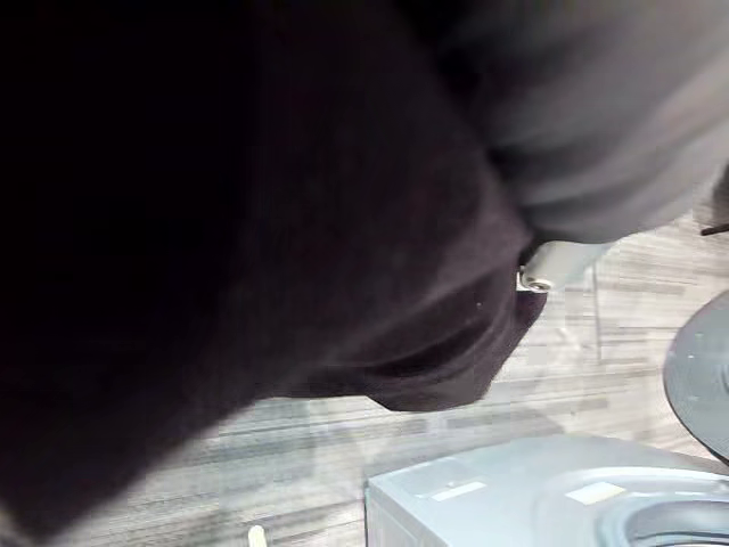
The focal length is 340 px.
1. what depth is the spot at pixel [263, 410] at
Answer in centimetres. A rough figure will do. Write numbers in words.
fifty-six centimetres
2. Checking: how far is the spot at pixel [270, 146] from my camera right now (centimetres)? A rough figure will do. Write numbers in words.
five centimetres
3. Report the depth value at the spot at pixel [674, 141]. Answer in centimetres. A rough figure will do. Write numbers in words.
five centimetres
4. Which object, the spot at pixel [555, 393] or the spot at pixel [656, 528], has more distance to the camera?
the spot at pixel [555, 393]
5. How far does the camera sit from the spot at pixel [449, 498] (centimetres)? A rough figure will do. Write numbers in words.
fifty-three centimetres
6. Can you estimate how far the spot at pixel [555, 393] is from the spot at pixel [674, 141] (centimetres)? A rough figure will do. Write numbers in words.
ninety-four centimetres
7. is the camera less than 30 centimetres away from the spot at pixel [289, 411]
Yes or no?
no
